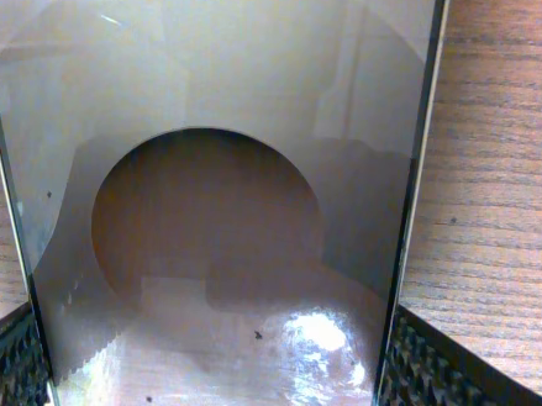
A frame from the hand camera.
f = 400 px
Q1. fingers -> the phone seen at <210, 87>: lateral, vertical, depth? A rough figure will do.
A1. Left: 0 in; up: 2 in; forward: 0 in.

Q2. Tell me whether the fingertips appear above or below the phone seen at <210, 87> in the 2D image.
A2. Below.

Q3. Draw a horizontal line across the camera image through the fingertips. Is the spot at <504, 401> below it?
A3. Yes.

